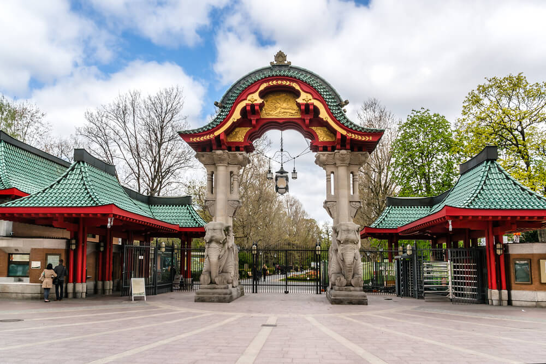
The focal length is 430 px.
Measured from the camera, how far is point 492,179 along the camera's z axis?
55.4 feet

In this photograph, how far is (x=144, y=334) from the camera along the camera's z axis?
927cm

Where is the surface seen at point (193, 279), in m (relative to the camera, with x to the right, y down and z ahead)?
(-5.05, 6.14, 27.23)

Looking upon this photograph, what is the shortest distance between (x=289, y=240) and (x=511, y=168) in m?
26.8

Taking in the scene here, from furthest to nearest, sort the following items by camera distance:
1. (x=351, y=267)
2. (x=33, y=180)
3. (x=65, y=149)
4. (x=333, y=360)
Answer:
(x=65, y=149)
(x=33, y=180)
(x=351, y=267)
(x=333, y=360)

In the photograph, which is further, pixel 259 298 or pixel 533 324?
pixel 259 298

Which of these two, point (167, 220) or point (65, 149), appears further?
point (65, 149)

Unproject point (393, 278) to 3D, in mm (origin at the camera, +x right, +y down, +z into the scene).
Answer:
(6725, 5374, 23969)

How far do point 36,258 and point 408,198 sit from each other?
19079mm

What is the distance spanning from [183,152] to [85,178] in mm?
18461

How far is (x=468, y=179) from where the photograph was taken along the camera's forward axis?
18.3m

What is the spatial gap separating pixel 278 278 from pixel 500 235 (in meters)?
22.3

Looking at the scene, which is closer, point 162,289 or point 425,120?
point 162,289

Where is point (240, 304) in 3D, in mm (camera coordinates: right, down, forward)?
(-1189, 4476, 15773)

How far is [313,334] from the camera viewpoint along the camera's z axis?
9516 millimetres

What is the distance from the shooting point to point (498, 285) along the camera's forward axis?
1588 centimetres

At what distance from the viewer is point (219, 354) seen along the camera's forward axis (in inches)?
289

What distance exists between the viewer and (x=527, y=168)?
26531mm

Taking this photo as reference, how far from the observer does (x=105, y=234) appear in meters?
19.7

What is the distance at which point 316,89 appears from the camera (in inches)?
674

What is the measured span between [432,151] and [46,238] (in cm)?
2512

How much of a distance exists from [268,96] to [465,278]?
1106cm

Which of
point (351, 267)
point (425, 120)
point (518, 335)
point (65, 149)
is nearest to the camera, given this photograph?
point (518, 335)
